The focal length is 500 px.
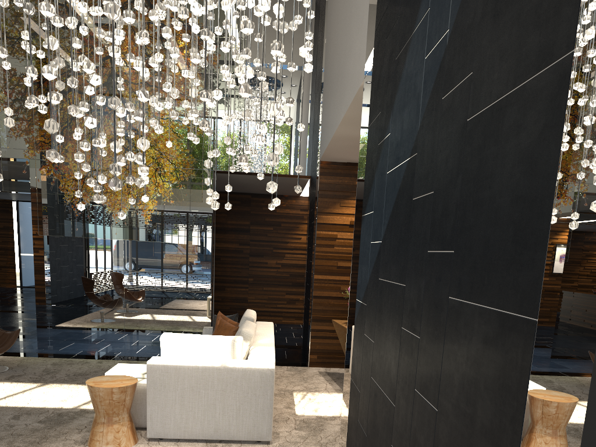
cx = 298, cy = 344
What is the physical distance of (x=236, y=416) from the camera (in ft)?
13.5

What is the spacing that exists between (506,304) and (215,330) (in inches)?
191

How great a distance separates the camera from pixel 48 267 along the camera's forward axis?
7.99 metres

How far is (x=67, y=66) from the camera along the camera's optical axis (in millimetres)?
6650

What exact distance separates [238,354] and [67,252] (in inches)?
201

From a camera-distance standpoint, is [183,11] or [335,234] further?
[335,234]

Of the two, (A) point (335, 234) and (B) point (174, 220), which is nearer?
(A) point (335, 234)

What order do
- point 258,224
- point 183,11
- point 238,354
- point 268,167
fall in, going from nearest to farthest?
point 183,11
point 238,354
point 268,167
point 258,224

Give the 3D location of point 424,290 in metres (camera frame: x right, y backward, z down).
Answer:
(0.49, -1.95, -0.21)

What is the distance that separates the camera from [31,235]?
16.6 meters

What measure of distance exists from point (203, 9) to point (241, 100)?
615 centimetres

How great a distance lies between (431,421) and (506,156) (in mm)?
916

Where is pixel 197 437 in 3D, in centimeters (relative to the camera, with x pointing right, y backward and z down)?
(-83, -414, 78)

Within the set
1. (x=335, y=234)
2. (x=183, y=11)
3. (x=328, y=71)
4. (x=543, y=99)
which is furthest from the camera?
(x=335, y=234)

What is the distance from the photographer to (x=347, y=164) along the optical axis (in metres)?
6.62

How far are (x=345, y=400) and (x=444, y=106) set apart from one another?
233 cm

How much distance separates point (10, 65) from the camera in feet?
6.62

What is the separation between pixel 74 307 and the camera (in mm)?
8127

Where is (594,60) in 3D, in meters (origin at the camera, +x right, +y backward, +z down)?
(0.57, -0.96, -0.54)

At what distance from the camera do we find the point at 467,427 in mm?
1485

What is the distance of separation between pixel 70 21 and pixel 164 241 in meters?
6.63

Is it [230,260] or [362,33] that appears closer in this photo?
[362,33]

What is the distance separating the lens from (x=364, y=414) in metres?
3.01
